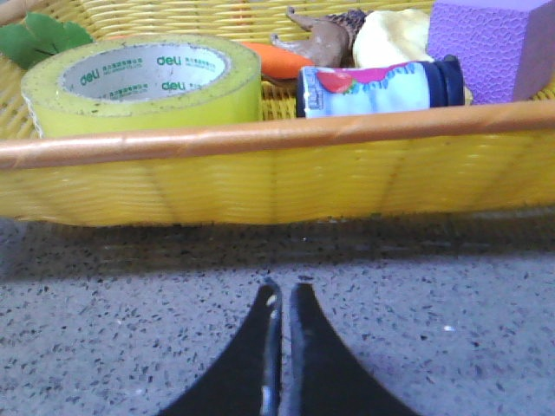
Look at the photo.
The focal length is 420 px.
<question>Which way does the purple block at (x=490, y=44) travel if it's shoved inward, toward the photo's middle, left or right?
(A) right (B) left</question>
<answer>B</answer>
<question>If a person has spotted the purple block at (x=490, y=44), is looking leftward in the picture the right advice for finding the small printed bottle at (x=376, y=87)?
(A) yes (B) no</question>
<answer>A</answer>
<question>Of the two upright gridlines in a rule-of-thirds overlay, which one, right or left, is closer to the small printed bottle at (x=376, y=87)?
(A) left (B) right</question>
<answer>B</answer>
